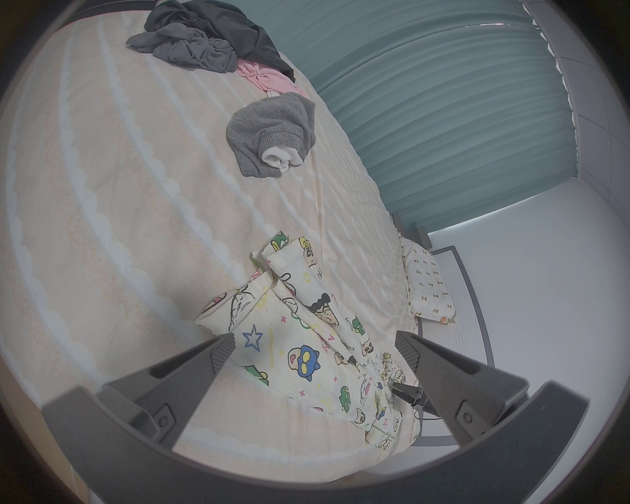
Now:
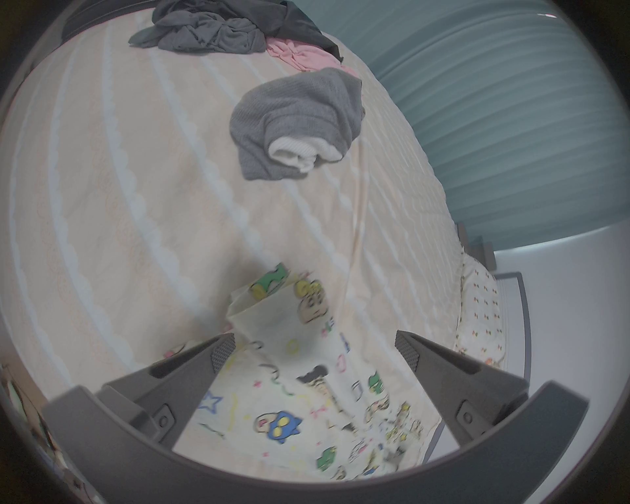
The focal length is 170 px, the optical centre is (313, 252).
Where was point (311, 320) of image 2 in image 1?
[311, 265]
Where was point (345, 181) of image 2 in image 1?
[306, 179]
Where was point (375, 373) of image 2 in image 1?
[356, 318]
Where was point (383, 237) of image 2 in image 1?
[336, 219]
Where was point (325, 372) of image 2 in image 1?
[328, 299]
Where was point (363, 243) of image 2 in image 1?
[325, 223]
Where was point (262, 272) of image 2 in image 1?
[268, 238]
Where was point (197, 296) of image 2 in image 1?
[228, 255]
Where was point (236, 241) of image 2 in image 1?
[248, 217]
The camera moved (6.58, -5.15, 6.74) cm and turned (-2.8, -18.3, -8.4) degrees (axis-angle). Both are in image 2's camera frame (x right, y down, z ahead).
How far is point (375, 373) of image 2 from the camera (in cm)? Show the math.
In image 1: (356, 318)
Lens distortion: too large to triangulate
Depth ≈ 21.5 cm
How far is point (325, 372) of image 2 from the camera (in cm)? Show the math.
In image 1: (328, 299)
Lens distortion: too large to triangulate
Depth ≈ 13.5 cm
